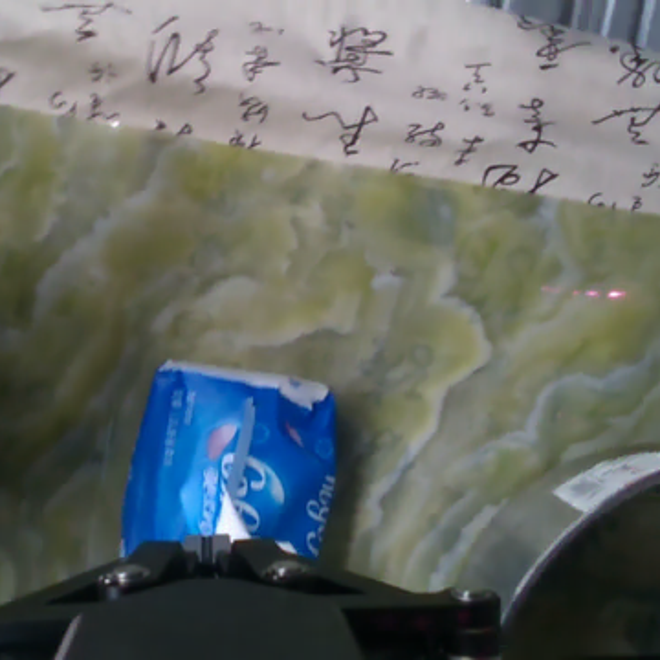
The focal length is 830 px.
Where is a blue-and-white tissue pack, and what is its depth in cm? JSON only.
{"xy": [230, 475], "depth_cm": 41.7}
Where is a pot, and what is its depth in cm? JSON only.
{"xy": [638, 558], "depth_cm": 44.6}
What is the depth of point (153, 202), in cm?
46.3
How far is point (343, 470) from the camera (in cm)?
46.3
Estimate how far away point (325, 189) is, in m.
0.463
